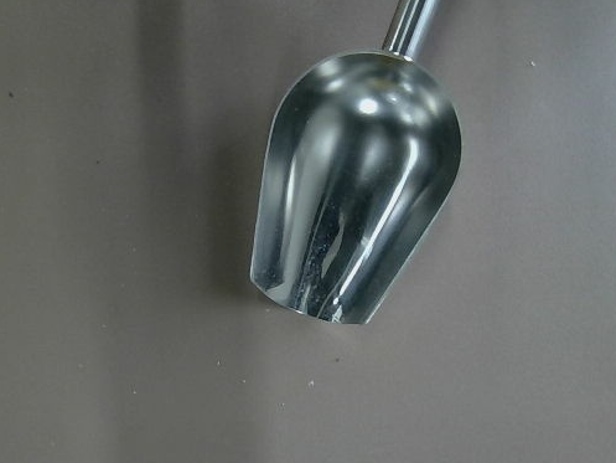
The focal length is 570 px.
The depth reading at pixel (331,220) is 31.1 centimetres.
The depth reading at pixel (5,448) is 34.7 centimetres.
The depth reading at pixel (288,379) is 33.9 centimetres.
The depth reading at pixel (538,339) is 33.2 centimetres.
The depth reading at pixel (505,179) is 33.1 centimetres.
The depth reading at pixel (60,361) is 34.4 centimetres.
